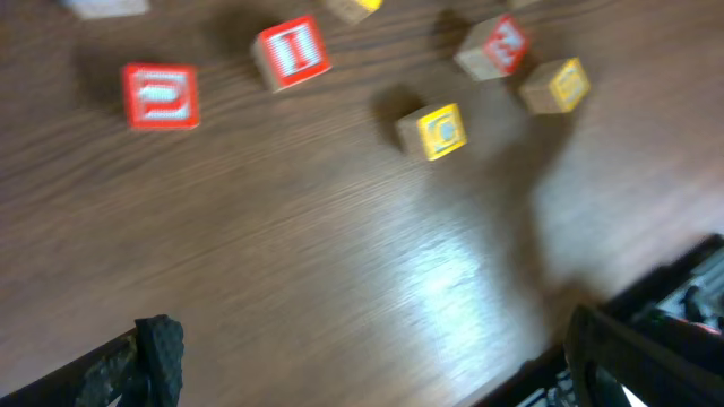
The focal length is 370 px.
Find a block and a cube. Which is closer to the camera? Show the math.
Block: at (290, 52), depth ≈ 19.9 cm
Cube: at (493, 49), depth ≈ 25.1 cm
Compare the depths: 19.9 < 25.1
Closer to the camera: block
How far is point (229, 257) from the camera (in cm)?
23.6
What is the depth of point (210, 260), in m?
0.232
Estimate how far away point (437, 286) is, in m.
0.310
